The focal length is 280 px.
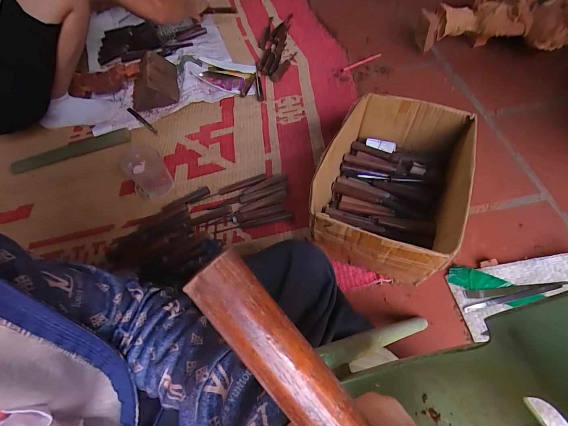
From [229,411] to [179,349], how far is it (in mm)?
76

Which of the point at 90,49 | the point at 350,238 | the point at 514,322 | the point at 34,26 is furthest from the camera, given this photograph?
the point at 90,49

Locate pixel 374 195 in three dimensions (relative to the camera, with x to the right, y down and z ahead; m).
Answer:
(0.189, -0.036, 0.594)

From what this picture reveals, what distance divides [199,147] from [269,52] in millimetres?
365

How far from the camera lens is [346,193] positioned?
606 millimetres

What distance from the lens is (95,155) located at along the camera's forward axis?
0.751 meters

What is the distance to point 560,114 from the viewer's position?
27.31 inches

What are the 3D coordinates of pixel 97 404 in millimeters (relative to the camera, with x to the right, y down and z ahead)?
(-160, 164, 244)

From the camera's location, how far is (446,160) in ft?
1.962

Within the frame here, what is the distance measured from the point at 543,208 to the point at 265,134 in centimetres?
63.6

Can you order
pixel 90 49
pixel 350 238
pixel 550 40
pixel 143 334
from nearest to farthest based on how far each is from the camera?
pixel 143 334 < pixel 350 238 < pixel 550 40 < pixel 90 49

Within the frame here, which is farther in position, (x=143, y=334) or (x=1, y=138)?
(x=1, y=138)

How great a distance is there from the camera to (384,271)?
0.535 metres

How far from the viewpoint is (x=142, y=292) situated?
0.886 feet

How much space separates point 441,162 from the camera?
60.4 cm

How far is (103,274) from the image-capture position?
0.257 metres

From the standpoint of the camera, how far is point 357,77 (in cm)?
83.7

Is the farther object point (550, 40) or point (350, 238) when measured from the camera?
point (550, 40)

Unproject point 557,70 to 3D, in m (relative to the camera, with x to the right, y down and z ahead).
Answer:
(0.698, -0.363, 0.726)

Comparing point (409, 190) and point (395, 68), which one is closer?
point (409, 190)

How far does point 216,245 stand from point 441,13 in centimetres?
85.6

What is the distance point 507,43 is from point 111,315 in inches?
42.28

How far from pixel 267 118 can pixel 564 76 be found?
76.1 cm
